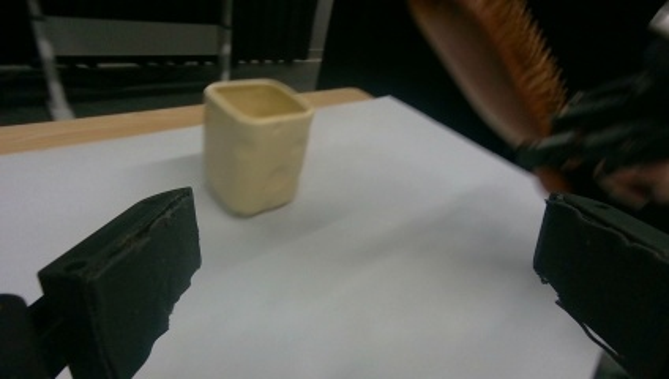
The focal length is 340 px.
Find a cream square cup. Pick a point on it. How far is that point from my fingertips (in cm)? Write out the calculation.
Where the fingertips would meet: pixel (365, 195), depth: about 11.2 cm
Cream square cup: pixel (240, 166), depth: about 30.7 cm
Forward = object depth - fingertip depth = 30.7 - 11.2 = 19.5 cm
Right of the fingertips: about -9.4 cm
Down from the fingertips: about -2.3 cm
Straight-line distance = sqrt(forward^2 + right^2 + down^2) = sqrt(19.5^2 + (-9.4)^2 + (-2.3)^2) = 21.8 cm
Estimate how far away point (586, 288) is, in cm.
7.6
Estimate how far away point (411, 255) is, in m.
0.364
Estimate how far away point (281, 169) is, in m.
0.334
